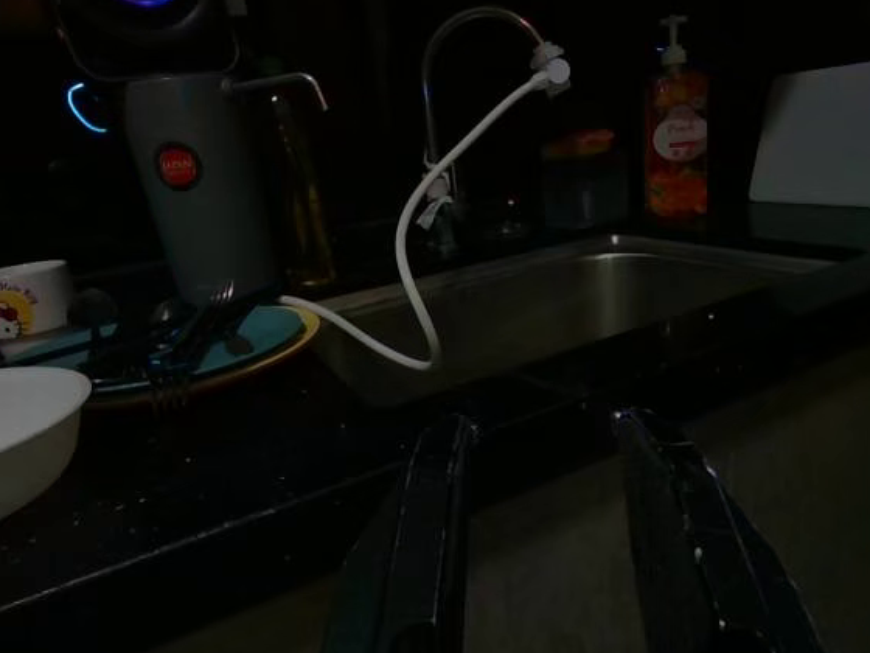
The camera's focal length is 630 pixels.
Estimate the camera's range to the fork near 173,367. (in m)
Close to 0.442 meters.
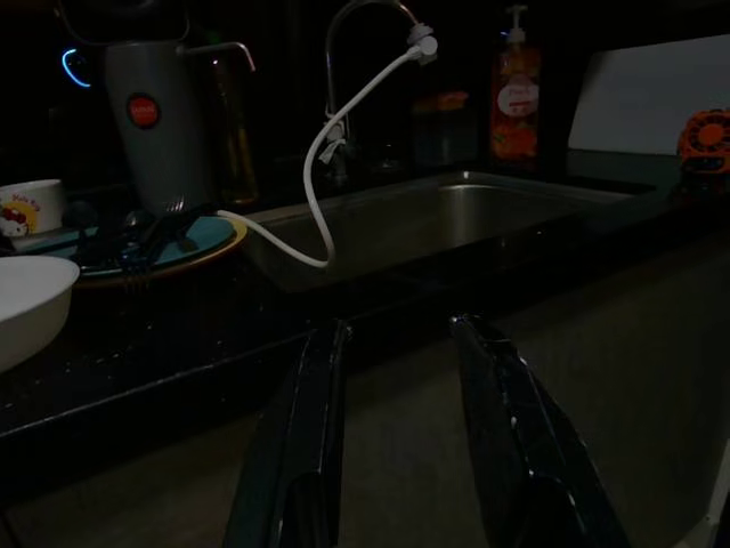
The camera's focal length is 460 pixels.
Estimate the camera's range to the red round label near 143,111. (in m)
Close to 0.612 meters.
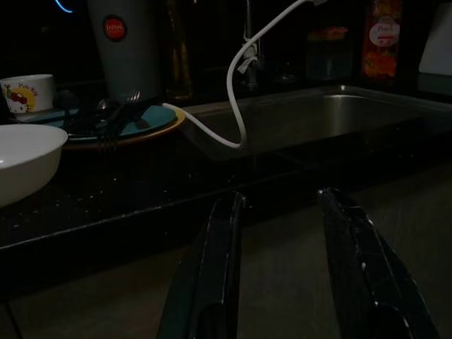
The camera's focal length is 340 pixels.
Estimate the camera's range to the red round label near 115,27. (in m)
Close to 0.619 meters.
